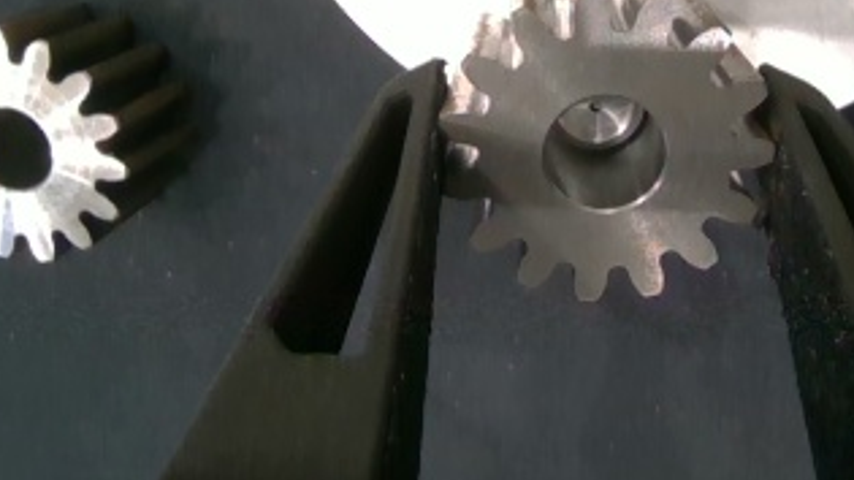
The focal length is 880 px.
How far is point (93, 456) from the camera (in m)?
0.196
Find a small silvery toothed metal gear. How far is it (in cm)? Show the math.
Position in the image: (50, 139)
Edges: (17, 20), (74, 246)
Apparent size = sqrt((74 - 17)^2 + (246 - 20)^2) = 233 px
Real size ≈ 4.0 cm
Distance = focal length * real size / apparent size = 880 * 4.0 / 233 = 15.1 cm
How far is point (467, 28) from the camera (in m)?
0.154
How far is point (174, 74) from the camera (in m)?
0.167
